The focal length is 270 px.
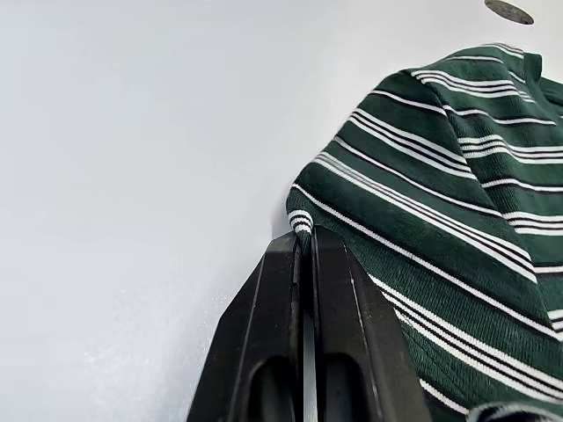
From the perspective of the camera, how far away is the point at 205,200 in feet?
0.377

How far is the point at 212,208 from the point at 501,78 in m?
0.187

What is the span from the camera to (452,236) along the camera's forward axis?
0.104 metres

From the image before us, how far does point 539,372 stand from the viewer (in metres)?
0.084

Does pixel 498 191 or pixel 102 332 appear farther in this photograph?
pixel 498 191

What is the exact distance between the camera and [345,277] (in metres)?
0.066

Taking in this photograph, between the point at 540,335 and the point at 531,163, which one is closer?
the point at 540,335

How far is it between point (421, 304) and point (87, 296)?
11.6 centimetres

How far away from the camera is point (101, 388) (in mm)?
81

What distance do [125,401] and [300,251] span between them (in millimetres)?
69

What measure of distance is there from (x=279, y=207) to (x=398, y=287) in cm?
5.6

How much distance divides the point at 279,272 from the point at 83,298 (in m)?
0.073

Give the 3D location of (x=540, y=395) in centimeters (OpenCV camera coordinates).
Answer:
(7.7, 5.3, 8.0)

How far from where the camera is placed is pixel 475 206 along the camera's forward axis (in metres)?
0.118

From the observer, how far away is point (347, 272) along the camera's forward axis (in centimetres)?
6.7

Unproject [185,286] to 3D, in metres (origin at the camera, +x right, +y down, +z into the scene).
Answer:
(-0.039, 0.022, 0.097)

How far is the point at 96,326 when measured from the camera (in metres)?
0.088

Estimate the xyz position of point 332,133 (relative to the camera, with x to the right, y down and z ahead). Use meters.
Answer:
(0.021, -0.048, 0.139)

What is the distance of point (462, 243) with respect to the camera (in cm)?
10.2

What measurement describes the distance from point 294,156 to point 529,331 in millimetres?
112

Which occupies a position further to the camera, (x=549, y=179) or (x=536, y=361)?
(x=549, y=179)
